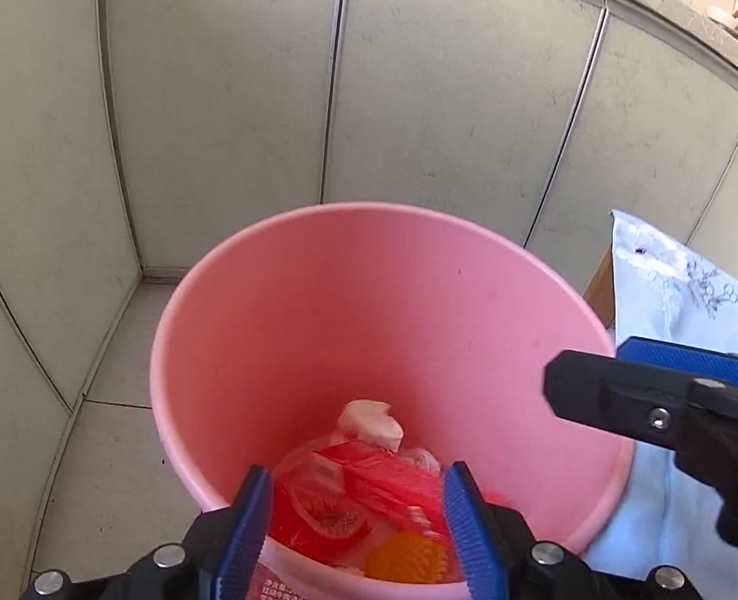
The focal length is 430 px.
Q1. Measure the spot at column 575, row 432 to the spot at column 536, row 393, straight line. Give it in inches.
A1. Somewhere around 2.0 in.

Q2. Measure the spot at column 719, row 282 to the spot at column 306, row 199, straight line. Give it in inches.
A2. Somewhere around 25.3 in.

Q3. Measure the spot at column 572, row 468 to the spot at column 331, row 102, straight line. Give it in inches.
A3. Somewhere around 24.2 in.

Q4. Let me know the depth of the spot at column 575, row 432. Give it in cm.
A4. Close to 20.3 cm.

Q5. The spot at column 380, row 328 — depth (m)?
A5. 0.312 m from the camera.

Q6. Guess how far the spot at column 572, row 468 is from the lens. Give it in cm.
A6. 19.0 cm.

